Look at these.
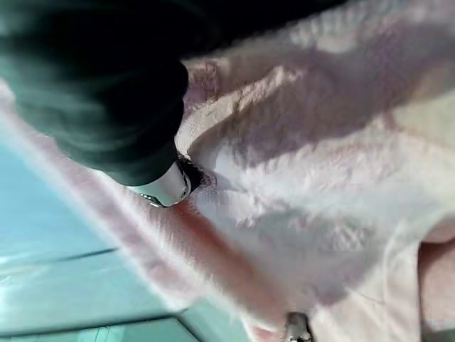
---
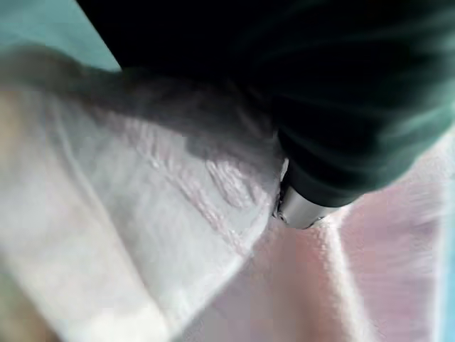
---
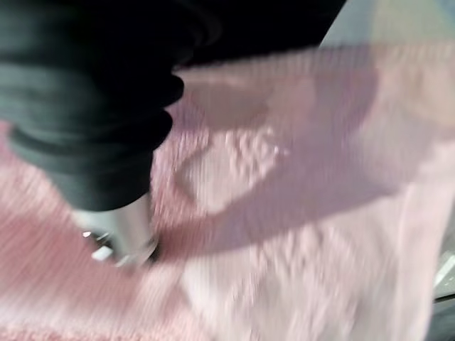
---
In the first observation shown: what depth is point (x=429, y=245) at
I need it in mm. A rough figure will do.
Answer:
Around 153 millimeters.
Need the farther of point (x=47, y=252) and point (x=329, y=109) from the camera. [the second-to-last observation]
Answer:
Point (x=47, y=252) is farther.
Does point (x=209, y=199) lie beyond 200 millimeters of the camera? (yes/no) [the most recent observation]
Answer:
No.
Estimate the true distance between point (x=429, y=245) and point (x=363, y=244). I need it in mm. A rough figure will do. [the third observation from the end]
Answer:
Just about 41 millimeters.
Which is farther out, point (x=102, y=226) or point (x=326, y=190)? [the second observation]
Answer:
Point (x=102, y=226), I'd say.
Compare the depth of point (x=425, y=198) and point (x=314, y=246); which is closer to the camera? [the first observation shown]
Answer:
Point (x=425, y=198), by the look of it.
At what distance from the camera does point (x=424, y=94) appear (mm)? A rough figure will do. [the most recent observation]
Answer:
Approximately 109 millimeters.
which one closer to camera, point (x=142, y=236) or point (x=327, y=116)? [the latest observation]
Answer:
Pretty sure it's point (x=142, y=236).
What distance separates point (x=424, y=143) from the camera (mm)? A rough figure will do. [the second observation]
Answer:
Depth: 67 millimeters.
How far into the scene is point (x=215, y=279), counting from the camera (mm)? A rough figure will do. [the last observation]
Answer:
About 108 millimeters.
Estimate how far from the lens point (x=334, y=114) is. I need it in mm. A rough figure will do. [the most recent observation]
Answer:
Point (x=334, y=114) sits about 113 millimeters away.
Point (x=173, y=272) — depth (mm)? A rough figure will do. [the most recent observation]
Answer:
Depth: 116 millimeters.
